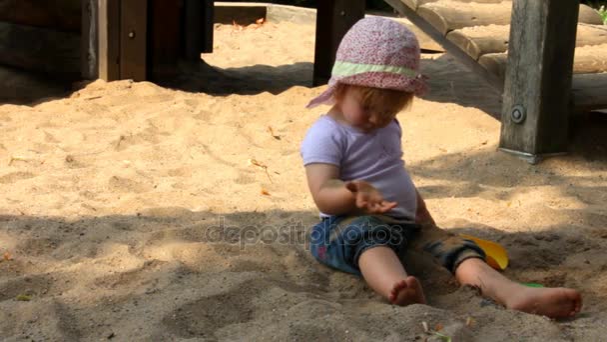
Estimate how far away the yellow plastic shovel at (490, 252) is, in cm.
310.7
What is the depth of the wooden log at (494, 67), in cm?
487.5
